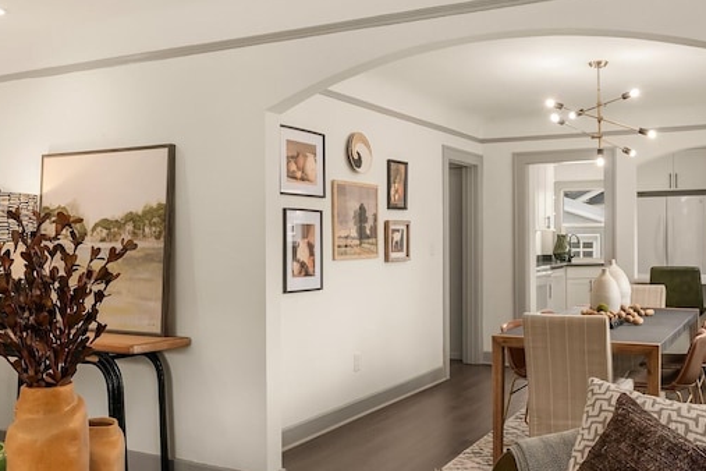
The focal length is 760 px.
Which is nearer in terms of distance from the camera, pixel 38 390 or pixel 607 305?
pixel 38 390

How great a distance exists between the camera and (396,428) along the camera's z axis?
205 inches

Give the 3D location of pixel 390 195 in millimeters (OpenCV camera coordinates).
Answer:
(296, -311, 5981)

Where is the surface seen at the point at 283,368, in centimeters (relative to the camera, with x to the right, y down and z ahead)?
(-43, 83, 477)

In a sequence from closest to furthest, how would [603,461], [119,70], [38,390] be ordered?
[38,390], [603,461], [119,70]

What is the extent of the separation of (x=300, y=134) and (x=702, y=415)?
125 inches

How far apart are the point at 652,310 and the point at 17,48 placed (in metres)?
4.45

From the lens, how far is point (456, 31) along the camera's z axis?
338 cm

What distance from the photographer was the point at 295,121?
486 centimetres

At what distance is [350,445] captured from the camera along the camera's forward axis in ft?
15.8

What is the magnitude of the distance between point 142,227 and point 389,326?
2380mm

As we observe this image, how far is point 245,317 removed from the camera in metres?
3.91

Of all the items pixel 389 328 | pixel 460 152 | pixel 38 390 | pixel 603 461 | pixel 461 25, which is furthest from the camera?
pixel 460 152

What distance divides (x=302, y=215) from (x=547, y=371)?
73.7 inches

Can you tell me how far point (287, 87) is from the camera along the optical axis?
3.80 m

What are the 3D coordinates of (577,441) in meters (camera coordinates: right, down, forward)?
(0.73, 0.67, 2.44)

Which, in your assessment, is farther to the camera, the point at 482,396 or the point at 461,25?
the point at 482,396

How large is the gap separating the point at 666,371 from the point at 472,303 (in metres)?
3.03

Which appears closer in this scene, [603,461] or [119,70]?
[603,461]

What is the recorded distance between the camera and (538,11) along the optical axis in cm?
322

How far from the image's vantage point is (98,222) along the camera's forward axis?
14.2ft

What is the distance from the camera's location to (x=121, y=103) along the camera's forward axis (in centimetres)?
433

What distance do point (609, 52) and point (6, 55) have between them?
3.82 meters
